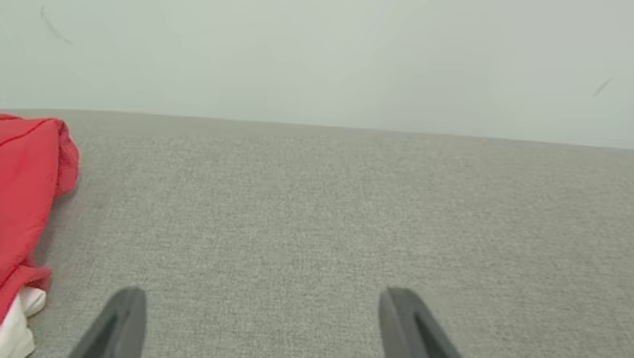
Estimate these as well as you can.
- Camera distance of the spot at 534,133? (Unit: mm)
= 646
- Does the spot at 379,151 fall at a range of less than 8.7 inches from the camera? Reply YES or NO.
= NO
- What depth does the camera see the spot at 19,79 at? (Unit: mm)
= 588
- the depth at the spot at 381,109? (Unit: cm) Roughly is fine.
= 63
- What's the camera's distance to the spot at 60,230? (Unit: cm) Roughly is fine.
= 30
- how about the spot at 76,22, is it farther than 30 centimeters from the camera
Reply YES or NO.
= YES
